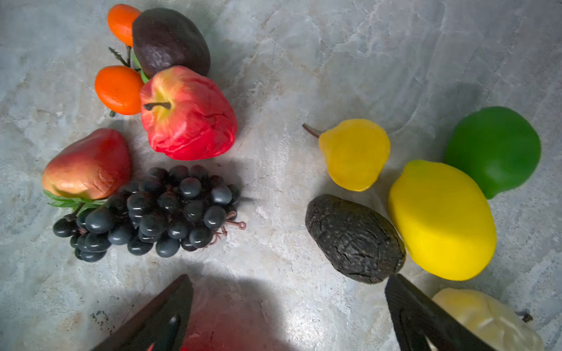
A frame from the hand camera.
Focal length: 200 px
Query: Which direction should the red apple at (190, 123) be nudged, left or right, to bring it sideways toward the dark avocado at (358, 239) in the picture?
Result: right
Query: Turn the image upside down: which of the red apple or the dark avocado would now appear lower?
Result: the red apple
Query: Looking from the camera, where would a wedge on the dark avocado stop it from drifting sideways into the red apple, left or right?
Result: left
Query: Scrolling through this picture from its upper end, which of the dark round fruit at (100, 218) or the red apple do you come across first?
Result: the red apple
